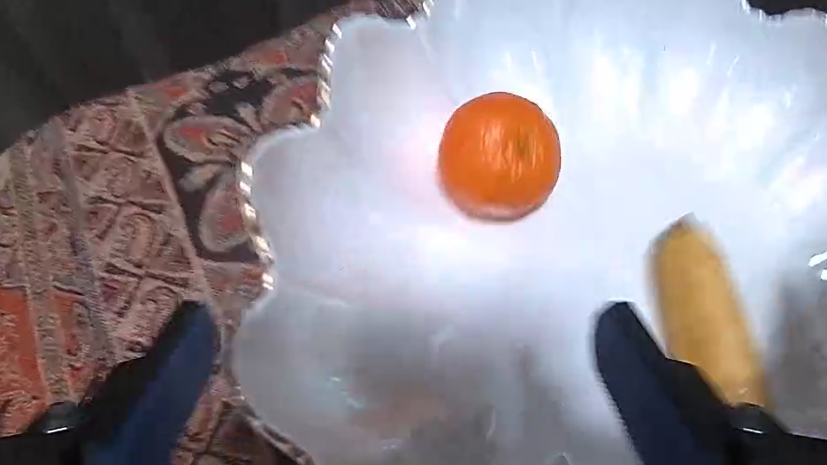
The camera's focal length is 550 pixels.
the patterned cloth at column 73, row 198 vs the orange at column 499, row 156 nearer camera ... The orange
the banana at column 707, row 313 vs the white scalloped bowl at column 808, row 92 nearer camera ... The banana
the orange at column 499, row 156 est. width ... 46 mm
